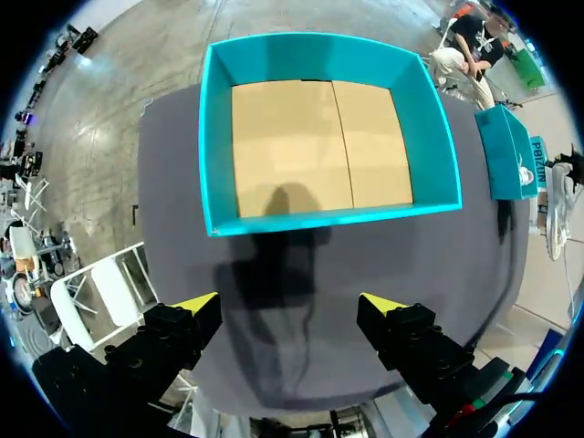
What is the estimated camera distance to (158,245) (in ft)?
1.12

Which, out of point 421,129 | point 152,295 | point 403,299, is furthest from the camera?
point 152,295

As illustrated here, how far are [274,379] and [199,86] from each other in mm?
735

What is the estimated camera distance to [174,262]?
344 mm

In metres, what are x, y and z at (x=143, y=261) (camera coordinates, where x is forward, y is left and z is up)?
(1.036, 1.017, -0.264)

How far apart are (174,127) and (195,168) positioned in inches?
4.70

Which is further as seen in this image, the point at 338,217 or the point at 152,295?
the point at 152,295

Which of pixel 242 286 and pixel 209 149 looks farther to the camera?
pixel 242 286

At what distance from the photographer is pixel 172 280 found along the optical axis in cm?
34.8

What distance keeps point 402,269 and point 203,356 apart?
0.52 meters

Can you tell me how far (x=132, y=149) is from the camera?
3.302ft

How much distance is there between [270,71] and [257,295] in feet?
1.44

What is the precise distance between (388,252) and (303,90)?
374 millimetres

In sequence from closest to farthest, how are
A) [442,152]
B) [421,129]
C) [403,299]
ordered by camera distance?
[442,152] → [421,129] → [403,299]

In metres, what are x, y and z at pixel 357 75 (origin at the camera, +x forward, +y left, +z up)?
(0.296, -0.139, 0.308)

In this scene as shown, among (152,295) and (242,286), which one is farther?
(152,295)

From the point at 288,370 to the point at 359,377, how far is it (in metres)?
0.21

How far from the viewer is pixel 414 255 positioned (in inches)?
14.42

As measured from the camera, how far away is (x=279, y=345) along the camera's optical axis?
1.211 ft

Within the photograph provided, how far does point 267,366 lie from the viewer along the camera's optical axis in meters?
0.37

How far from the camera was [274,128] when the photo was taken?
1.075 feet

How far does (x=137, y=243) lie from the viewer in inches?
41.34

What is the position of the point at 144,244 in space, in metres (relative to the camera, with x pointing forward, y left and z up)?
(0.340, 0.326, -0.046)
